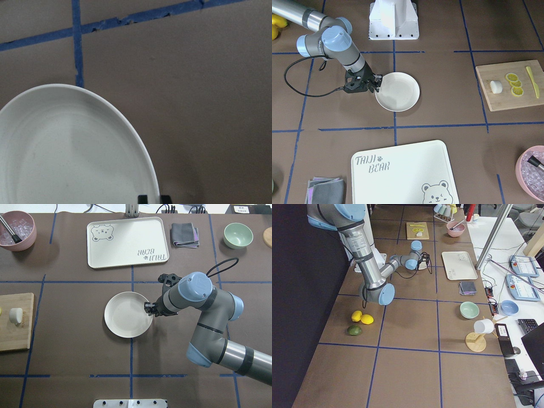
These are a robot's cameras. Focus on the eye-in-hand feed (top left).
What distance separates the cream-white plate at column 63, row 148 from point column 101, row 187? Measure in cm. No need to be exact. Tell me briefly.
I'd say 6 cm.
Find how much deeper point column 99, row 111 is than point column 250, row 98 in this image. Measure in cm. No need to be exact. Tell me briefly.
by 3 cm
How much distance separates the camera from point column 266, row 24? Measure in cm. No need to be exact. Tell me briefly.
I'd estimate 16 cm.
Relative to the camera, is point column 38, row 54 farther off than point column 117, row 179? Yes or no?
yes
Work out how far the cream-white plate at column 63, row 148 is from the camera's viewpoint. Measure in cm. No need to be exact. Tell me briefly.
21 cm from the camera.
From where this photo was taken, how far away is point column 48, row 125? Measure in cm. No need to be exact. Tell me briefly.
21 cm from the camera.
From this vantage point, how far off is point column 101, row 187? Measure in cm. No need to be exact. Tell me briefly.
The depth is 19 cm.
